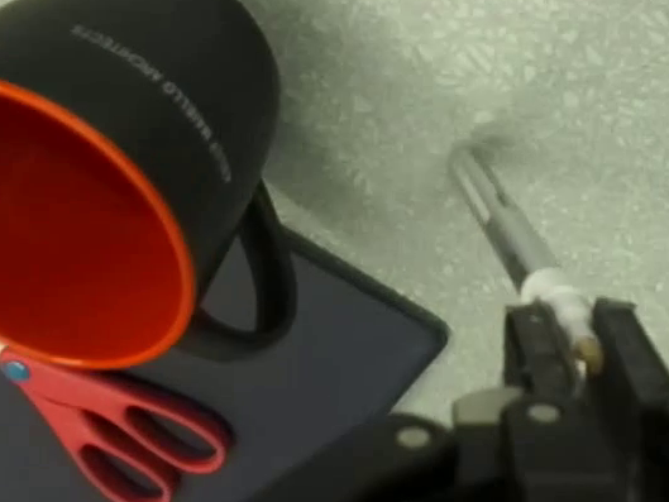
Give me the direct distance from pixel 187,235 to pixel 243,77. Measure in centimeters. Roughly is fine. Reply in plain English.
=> Taking depth into account, pixel 187,235 and pixel 243,77 are 5 cm apart.
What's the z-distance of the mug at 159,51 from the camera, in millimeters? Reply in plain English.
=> Looking through the camera, the mug at 159,51 is about 223 mm away.
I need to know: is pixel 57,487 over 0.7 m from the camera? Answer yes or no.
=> no
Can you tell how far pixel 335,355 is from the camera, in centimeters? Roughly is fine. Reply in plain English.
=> The z-distance from the camera to pixel 335,355 is 34 cm.
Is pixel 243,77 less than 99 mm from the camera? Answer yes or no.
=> no
